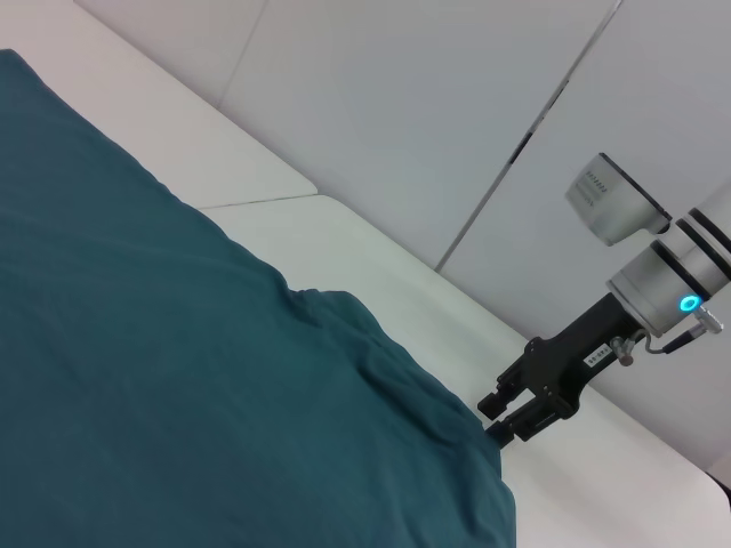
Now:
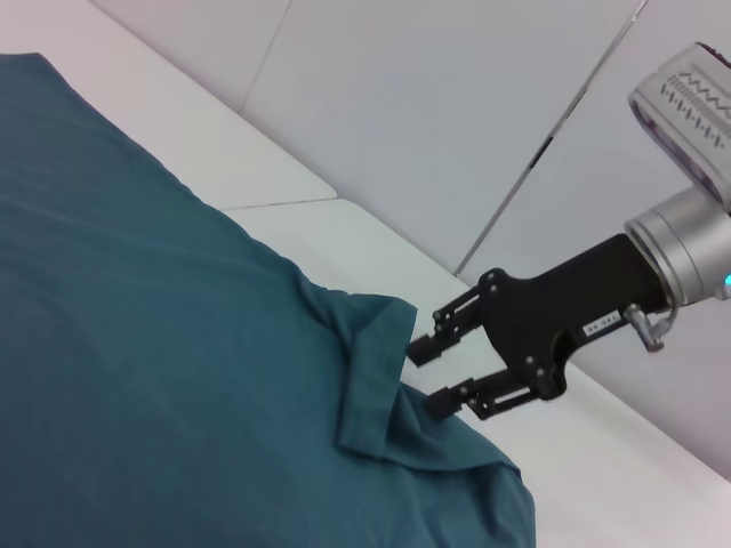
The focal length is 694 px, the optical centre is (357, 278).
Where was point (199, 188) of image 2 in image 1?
[177, 187]
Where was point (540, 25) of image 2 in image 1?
[520, 20]
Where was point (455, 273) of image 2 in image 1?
[436, 269]
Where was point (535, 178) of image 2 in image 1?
[514, 174]
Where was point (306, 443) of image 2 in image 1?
[287, 448]
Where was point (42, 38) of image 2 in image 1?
[15, 32]
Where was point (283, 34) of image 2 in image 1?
[262, 28]
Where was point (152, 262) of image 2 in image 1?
[129, 264]
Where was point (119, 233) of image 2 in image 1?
[95, 235]
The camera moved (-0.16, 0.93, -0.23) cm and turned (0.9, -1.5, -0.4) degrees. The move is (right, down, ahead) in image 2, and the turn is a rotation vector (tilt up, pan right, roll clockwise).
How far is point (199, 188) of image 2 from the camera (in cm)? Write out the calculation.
Same point in image 1: (177, 187)
Lens distortion: small
With the camera's turn undone = (177, 187) rotated by (-0.9, 1.5, 0.4) degrees = (197, 197)
Parallax in y = 197 − 188 = 9 px, too small to triangulate
Depth ≈ 68.6 cm
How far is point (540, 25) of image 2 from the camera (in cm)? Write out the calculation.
Same point in image 1: (520, 20)
Lens distortion: small
With the camera's turn undone = (520, 20) rotated by (-0.9, 1.5, 0.4) degrees = (540, 32)
Parallax in y = 32 − 25 = 7 px, too small to triangulate
Depth ≈ 79.4 cm
